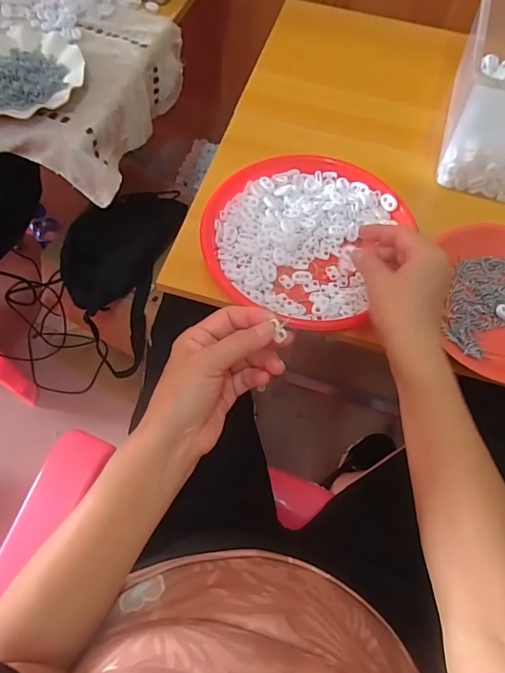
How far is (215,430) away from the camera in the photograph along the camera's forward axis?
330 mm

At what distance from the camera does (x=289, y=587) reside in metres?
0.344

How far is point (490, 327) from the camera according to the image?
485 mm

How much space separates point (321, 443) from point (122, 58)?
0.743 meters

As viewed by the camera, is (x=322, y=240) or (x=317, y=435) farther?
(x=317, y=435)

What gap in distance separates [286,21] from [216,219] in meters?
0.403

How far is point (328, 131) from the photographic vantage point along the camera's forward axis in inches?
26.17

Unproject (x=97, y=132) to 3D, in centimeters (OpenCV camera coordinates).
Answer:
(-20.5, -26.4, 60.0)

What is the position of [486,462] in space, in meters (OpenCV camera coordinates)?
(0.175, 0.096, 0.327)

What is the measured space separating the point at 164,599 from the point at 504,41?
80.2 centimetres

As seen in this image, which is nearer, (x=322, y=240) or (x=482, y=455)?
(x=482, y=455)

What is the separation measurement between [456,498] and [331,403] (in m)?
0.581

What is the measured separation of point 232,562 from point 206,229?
344 mm

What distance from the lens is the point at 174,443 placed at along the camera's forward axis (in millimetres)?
303

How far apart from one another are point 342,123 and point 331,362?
41.9 centimetres

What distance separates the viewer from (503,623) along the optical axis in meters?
0.281

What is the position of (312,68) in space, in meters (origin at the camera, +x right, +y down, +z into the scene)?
(0.088, -0.396, 0.703)

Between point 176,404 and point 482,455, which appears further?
point 482,455

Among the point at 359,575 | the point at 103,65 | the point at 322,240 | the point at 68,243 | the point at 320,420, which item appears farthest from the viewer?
the point at 320,420

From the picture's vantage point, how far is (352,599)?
36.4cm

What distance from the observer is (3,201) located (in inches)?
29.88

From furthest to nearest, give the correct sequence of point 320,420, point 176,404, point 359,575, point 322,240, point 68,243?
point 320,420
point 68,243
point 359,575
point 322,240
point 176,404

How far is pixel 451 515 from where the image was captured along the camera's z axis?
0.320 meters
